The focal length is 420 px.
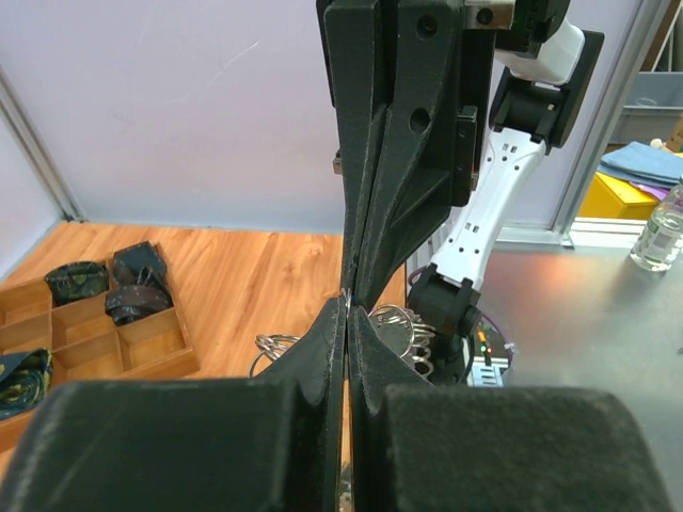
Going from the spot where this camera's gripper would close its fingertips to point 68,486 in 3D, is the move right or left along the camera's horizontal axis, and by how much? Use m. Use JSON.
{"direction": "left", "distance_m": 0.019}

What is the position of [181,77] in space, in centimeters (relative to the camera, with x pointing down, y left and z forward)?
(-30.6, 27.9, 69.4)

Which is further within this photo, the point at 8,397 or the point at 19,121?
the point at 19,121

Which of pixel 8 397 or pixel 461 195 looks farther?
pixel 8 397

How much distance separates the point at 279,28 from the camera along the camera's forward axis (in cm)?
63.2

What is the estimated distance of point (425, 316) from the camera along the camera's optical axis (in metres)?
0.51

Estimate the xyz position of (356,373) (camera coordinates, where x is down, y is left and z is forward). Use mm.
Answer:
(23, -2, 84)

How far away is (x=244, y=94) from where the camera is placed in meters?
0.70

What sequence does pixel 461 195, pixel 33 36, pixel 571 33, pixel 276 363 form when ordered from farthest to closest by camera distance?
pixel 33 36, pixel 571 33, pixel 461 195, pixel 276 363

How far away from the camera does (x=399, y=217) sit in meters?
0.18

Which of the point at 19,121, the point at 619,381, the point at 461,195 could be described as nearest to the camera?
the point at 461,195

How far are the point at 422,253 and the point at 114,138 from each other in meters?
0.62

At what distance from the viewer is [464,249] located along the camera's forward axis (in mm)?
502

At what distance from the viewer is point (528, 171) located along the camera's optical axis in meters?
0.49

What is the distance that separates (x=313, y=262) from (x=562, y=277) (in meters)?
0.44

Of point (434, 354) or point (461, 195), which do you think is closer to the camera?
point (461, 195)

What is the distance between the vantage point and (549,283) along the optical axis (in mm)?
710

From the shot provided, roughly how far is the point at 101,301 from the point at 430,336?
50.1 cm

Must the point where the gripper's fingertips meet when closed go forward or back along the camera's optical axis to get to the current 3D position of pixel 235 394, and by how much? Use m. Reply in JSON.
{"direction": "back", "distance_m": 0.115}

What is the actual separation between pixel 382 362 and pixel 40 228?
0.98 meters

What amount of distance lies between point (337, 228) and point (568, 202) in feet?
1.46

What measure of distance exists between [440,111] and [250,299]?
0.57 metres

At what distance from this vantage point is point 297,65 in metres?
0.67

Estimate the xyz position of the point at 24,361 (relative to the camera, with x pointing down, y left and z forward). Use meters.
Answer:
(0.129, 0.414, 0.525)

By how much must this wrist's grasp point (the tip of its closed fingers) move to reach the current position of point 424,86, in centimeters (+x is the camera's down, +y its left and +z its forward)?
(-8.3, -2.9, 0.7)

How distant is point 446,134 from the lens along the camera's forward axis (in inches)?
7.14

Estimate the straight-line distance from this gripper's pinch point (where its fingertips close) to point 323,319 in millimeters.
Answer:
27
